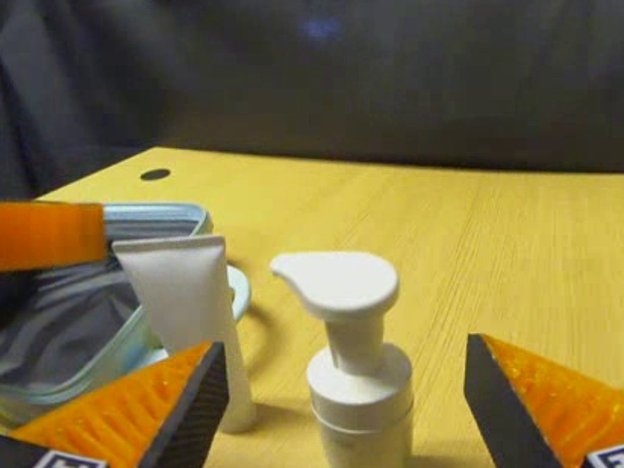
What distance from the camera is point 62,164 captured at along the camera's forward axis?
3.559 ft

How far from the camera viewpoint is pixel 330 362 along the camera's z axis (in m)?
0.211

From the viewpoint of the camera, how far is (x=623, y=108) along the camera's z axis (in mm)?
578

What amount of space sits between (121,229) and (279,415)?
0.315 meters

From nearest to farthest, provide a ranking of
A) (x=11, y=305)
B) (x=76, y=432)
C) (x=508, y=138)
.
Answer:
(x=76, y=432) < (x=11, y=305) < (x=508, y=138)

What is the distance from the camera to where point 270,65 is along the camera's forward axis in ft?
2.489

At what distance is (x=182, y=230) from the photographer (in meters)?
0.531

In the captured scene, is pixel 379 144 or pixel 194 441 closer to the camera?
pixel 194 441

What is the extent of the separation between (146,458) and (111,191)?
0.788m

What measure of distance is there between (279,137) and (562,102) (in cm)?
47.5

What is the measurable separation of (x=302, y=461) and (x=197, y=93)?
73.9 centimetres

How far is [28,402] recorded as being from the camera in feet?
0.885

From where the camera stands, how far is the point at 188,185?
792mm

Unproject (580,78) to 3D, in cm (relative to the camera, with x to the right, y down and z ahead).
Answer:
(38.4, -23.6, 58.1)

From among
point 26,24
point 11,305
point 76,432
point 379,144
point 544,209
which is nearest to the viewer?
point 76,432

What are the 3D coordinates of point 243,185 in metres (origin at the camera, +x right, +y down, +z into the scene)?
(-0.110, -0.085, 0.765)

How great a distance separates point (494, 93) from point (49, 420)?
0.698 meters

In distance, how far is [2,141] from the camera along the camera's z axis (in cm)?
102.4

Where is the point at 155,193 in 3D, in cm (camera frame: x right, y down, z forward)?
(-26.0, -6.9, 77.7)

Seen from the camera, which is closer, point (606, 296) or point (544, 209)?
point (606, 296)

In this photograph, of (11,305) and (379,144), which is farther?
(379,144)

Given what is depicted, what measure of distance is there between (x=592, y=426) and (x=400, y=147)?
2.294 ft

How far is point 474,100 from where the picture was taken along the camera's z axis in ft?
2.177
